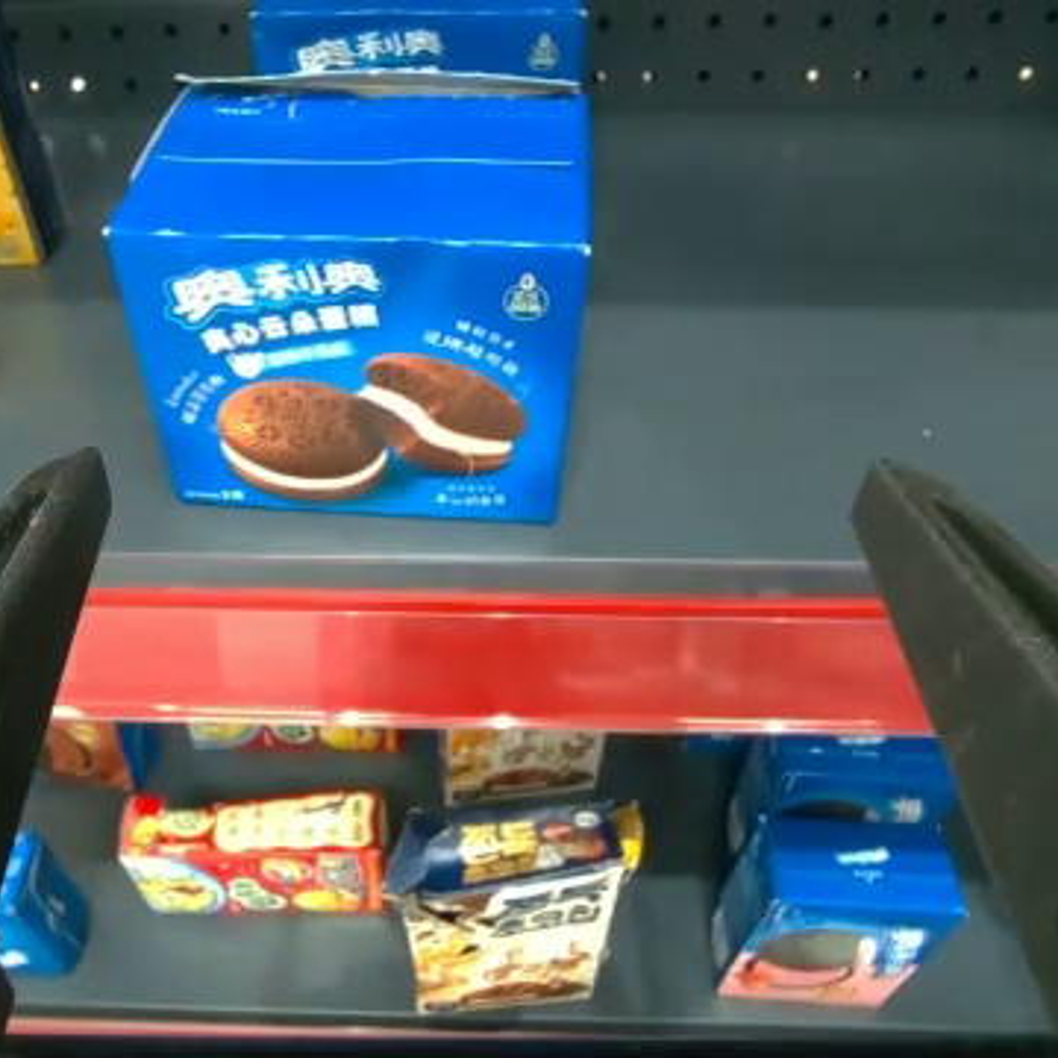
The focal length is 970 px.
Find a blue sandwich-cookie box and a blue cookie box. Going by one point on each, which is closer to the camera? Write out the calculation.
Blue sandwich-cookie box: at (839, 897), depth ≈ 47.6 cm
Blue cookie box: at (377, 218), depth ≈ 21.7 cm
Comparison: 21.7 < 47.6
Answer: blue cookie box
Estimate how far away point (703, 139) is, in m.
0.42
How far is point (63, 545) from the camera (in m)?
0.11
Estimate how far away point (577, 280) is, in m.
0.21
